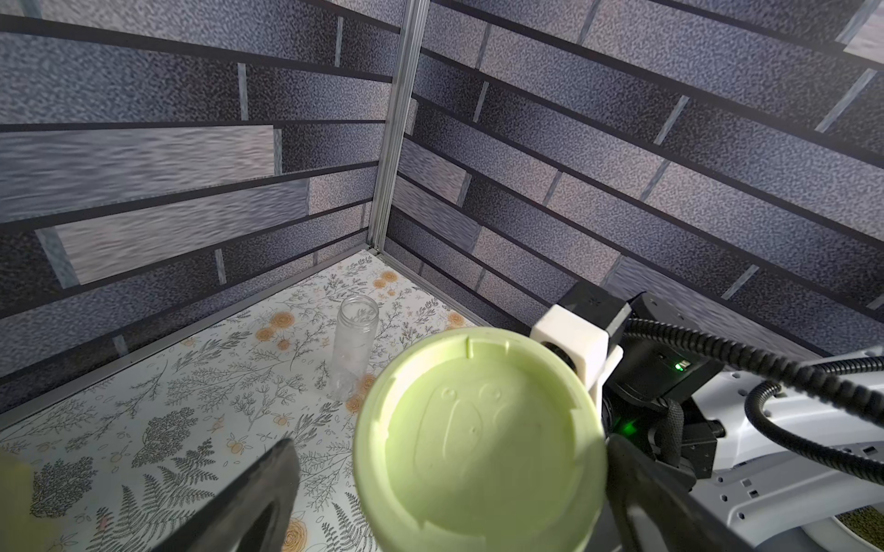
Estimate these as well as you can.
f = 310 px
Would the round lime-green lid take up less of the picture if it were relocated to the tall slim jar's position? yes
Reading the camera's view from left to right, is the gripper reached before the tall slim jar? no
